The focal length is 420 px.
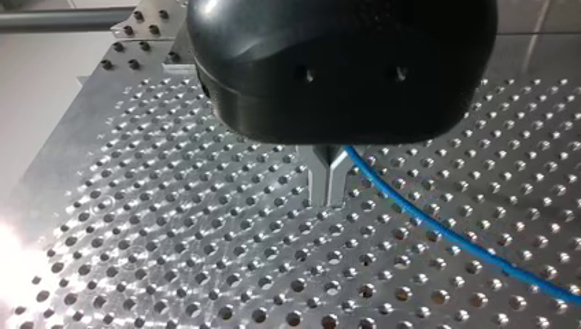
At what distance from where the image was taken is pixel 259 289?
25.1 cm

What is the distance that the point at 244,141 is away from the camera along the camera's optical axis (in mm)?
331

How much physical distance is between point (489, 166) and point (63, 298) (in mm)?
293

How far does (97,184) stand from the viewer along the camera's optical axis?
319 mm

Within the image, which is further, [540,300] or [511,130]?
[511,130]

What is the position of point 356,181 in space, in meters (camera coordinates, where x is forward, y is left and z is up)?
(0.295, -0.044, -0.003)

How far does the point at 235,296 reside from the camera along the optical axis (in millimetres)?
250

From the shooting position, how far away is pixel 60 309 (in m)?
0.258

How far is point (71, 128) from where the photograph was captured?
36.4cm

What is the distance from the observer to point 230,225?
282mm

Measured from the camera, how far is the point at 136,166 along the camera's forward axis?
1.071 ft

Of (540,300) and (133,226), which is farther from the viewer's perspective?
(133,226)

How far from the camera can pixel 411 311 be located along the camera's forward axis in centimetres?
23.2

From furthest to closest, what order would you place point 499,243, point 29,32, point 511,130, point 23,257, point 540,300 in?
point 29,32 → point 511,130 → point 23,257 → point 499,243 → point 540,300

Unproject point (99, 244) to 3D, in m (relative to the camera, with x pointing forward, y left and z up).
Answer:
(0.287, 0.135, -0.046)

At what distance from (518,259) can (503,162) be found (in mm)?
75

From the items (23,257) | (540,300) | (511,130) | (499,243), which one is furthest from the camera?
(511,130)

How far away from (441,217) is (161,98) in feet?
0.855

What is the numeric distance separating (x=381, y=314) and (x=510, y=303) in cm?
7.0

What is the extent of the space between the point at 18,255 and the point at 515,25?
0.451 meters

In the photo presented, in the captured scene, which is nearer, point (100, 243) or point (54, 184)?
point (100, 243)

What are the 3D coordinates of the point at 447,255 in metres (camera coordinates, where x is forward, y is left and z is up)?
(0.251, -0.091, -0.047)

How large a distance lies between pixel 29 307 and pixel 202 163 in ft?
0.477
